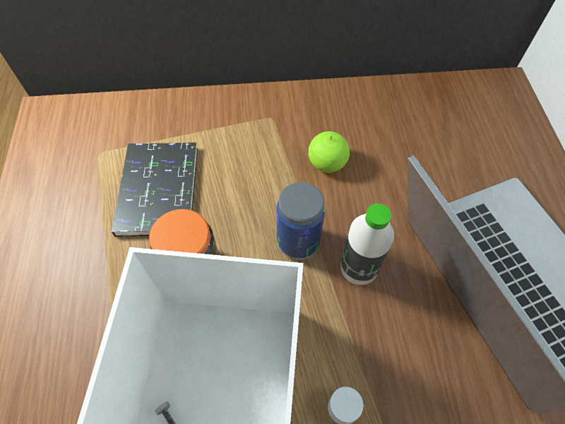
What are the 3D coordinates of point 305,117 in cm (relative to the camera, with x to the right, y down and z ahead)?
(4.3, -17.7, 84.7)

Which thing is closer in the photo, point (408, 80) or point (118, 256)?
point (118, 256)

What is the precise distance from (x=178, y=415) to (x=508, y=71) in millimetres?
871

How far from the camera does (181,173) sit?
76.0 cm

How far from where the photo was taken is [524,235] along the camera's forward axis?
0.71 meters

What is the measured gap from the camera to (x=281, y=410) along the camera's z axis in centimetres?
58.6

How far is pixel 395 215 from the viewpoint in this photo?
0.74 metres

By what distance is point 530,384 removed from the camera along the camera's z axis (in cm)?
52.7

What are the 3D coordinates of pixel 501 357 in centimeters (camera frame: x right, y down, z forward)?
(28.7, 19.0, 59.0)

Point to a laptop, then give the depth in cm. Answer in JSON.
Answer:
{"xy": [520, 264], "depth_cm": 68.3}

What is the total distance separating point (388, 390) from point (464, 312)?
0.16 meters

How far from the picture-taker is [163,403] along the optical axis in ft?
1.88

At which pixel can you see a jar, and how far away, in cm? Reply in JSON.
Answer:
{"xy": [299, 220], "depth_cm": 59.4}

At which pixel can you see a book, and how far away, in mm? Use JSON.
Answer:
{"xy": [154, 185], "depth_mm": 747}

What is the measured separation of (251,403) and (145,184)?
38.5 centimetres

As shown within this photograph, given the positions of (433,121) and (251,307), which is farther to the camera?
(433,121)

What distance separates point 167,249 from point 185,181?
0.19 meters

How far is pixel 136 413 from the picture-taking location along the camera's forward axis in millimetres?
577

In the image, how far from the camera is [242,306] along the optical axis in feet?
2.12

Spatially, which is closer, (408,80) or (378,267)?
(378,267)

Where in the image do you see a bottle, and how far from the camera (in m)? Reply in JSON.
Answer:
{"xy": [367, 245], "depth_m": 0.577}
